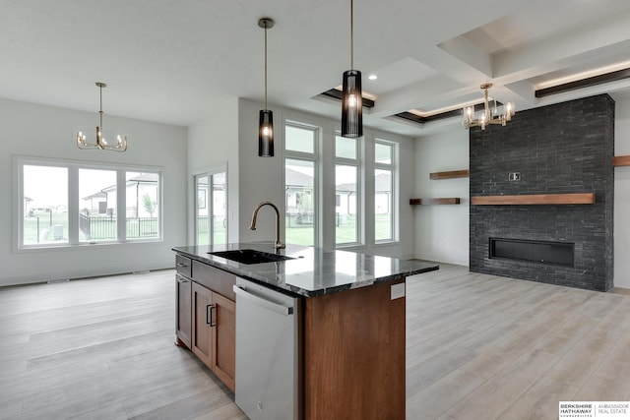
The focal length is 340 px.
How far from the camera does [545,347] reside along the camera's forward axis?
9.86 ft

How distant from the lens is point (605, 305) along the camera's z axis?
4.31 m

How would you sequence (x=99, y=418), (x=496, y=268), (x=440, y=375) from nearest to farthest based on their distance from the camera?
1. (x=99, y=418)
2. (x=440, y=375)
3. (x=496, y=268)

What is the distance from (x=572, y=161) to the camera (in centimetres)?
532

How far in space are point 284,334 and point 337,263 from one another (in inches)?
25.5

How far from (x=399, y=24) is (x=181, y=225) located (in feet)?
18.3

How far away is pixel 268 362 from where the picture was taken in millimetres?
1775

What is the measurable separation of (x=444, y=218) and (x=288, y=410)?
22.2ft

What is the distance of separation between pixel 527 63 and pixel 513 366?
3380 millimetres

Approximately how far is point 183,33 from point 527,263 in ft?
20.0

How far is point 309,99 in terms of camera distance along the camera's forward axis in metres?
5.29

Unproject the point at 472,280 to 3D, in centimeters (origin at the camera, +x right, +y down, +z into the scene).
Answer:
(266, 120, 574)

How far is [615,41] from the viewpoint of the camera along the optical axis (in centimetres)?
339

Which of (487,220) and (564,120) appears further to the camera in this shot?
(487,220)

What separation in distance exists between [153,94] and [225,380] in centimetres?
441

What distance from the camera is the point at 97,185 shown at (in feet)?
20.2

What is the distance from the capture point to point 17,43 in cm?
349

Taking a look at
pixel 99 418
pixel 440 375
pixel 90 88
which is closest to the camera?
pixel 99 418

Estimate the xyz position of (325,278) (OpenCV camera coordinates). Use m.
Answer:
(0.05, 0.34, 1.68)

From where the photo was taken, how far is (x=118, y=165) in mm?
6273

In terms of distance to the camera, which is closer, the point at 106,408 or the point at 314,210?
the point at 106,408

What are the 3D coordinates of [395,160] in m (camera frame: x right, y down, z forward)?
(1.85, -1.14, 7.83)

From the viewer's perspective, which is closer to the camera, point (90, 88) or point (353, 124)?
point (353, 124)
